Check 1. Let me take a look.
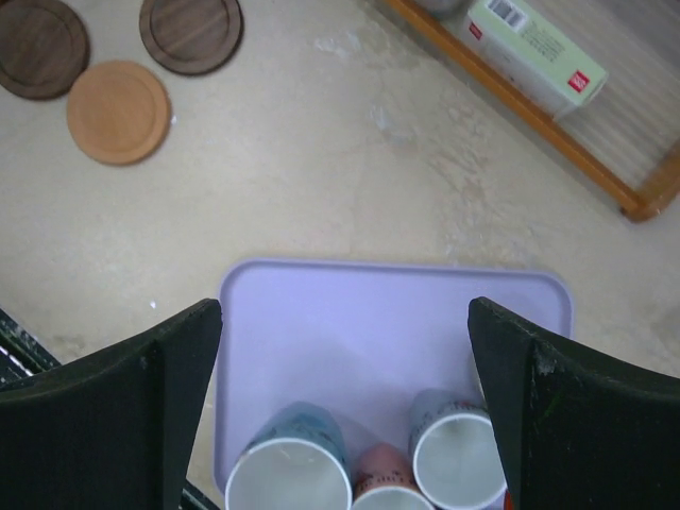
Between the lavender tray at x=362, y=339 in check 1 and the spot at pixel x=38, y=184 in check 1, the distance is 32.1 cm.
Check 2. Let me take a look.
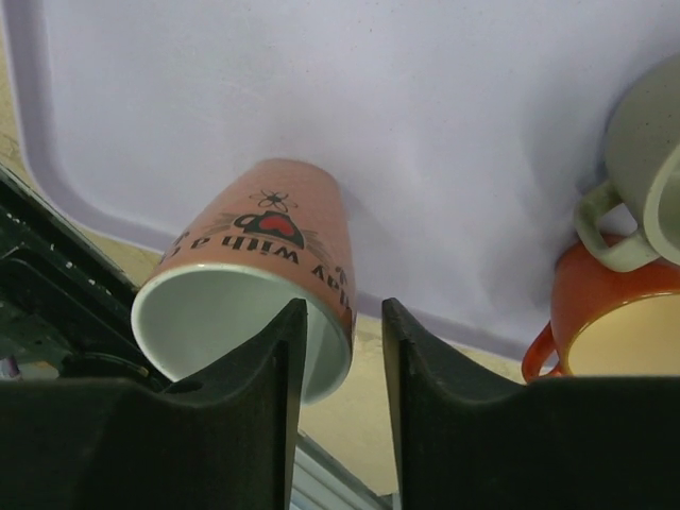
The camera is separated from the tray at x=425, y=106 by 16.5 cm.
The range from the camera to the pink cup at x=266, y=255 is 11.4 cm.
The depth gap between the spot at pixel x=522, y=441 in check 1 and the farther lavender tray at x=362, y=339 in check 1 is 26.4 cm.
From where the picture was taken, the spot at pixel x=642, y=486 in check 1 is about 6.5 cm away.
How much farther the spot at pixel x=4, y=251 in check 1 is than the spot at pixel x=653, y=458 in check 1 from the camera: 31.0 cm.
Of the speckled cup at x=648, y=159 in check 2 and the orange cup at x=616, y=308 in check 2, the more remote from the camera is the orange cup.
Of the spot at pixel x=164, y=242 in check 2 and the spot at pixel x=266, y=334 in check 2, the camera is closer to the spot at pixel x=266, y=334 in check 2.
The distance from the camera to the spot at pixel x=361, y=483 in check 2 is 38.9 cm.
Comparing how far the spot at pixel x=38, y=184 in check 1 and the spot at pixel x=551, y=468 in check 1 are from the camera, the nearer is the spot at pixel x=551, y=468 in check 1.
